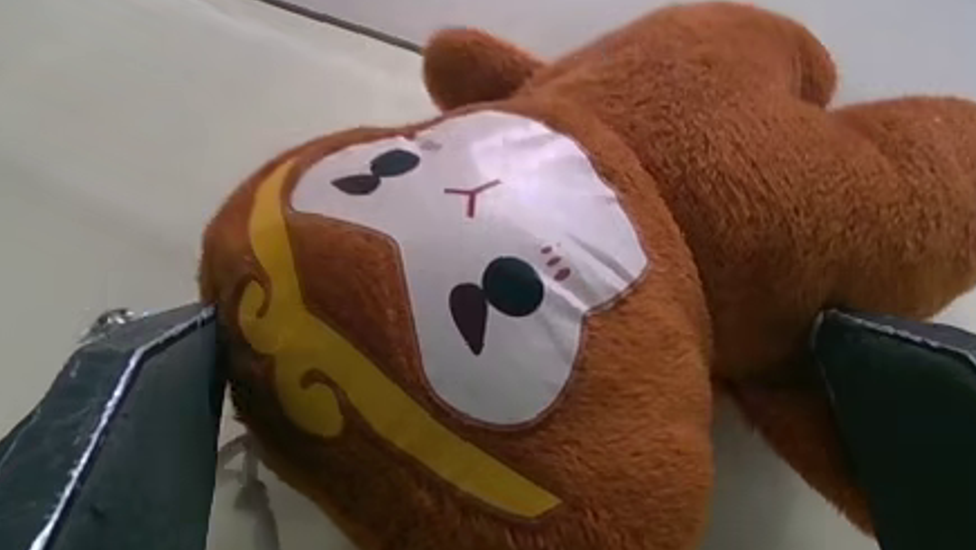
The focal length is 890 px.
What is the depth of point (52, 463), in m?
0.065
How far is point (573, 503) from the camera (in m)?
0.085
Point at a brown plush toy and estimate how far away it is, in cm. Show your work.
Location: (490, 304)
Endpoints: (310, 141), (829, 417)
Size in the image = sqrt((829 - 310)^2 + (417 - 141)^2) = 588 px
Actual size: about 6.8 cm
Distance = focal length * actual size / size in the image = 890 * 6.8 / 588 = 10.3 cm
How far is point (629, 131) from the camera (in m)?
0.102
